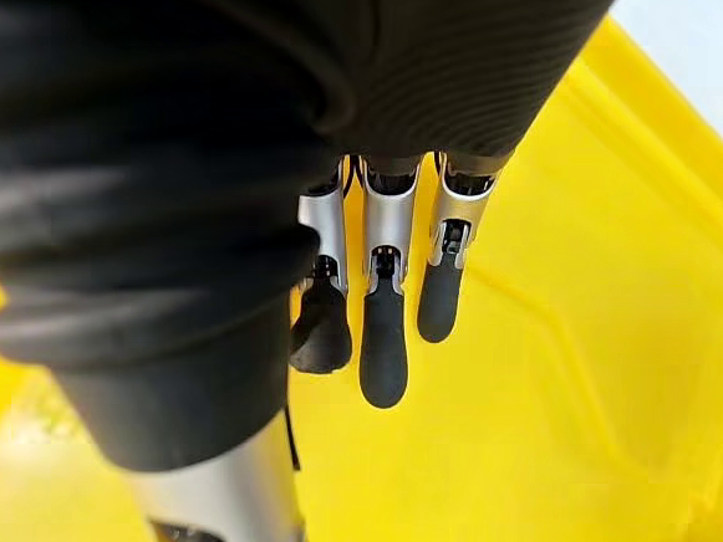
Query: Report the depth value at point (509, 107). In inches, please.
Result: 2.9 in.
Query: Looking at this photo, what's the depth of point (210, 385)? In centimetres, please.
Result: 6.1 cm.
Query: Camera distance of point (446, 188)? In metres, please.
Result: 0.125 m.
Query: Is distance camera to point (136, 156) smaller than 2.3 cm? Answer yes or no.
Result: No.
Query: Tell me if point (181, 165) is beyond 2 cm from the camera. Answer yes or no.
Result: Yes.
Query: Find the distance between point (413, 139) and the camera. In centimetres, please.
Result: 8.1 cm.
